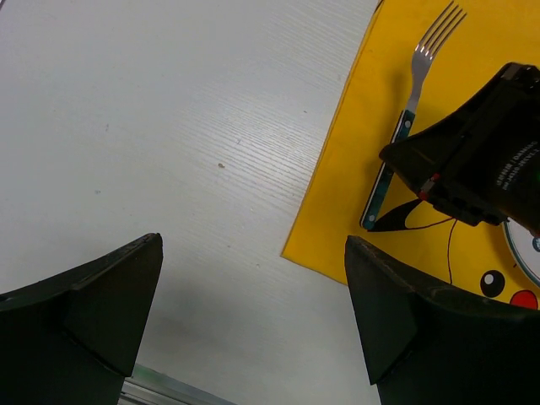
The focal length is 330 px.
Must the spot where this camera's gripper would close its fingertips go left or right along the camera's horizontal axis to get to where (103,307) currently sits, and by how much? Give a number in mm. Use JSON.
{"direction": "left", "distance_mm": 42}

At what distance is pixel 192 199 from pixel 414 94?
0.766ft

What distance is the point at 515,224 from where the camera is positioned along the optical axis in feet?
1.154

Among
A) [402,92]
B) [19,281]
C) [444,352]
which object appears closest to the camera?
[444,352]

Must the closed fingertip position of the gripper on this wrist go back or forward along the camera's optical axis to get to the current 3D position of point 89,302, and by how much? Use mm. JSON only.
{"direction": "back", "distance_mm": 60}

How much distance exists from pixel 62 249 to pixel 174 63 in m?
0.209

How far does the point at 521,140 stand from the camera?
189mm

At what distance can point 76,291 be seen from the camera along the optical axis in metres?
0.084

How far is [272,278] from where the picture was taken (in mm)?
329

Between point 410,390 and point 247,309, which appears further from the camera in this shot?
point 247,309

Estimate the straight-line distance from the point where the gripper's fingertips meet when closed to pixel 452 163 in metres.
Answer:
0.148

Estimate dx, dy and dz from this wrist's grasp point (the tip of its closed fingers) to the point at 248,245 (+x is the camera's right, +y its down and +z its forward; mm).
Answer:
(-10, 22, 178)

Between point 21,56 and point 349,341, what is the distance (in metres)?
0.424

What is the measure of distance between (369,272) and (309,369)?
10.23 inches

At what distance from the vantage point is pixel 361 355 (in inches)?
13.22

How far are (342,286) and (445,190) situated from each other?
154mm

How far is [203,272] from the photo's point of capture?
1.058ft

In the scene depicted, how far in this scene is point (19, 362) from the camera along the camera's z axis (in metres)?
0.065

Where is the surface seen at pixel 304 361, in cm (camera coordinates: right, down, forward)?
(4.1, 15.6, 33.0)

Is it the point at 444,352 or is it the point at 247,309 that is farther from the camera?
the point at 247,309

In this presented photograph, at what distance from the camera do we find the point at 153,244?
5.52 inches

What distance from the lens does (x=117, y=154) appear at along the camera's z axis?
317 mm

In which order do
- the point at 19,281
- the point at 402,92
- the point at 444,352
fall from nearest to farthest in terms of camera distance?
the point at 444,352
the point at 19,281
the point at 402,92

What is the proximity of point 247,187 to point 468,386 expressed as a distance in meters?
0.276

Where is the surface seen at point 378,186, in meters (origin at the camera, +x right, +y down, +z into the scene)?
(0.109, -0.018, 0.313)

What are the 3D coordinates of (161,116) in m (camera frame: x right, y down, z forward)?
(-0.100, -0.087, 0.322)

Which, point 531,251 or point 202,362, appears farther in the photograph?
point 531,251
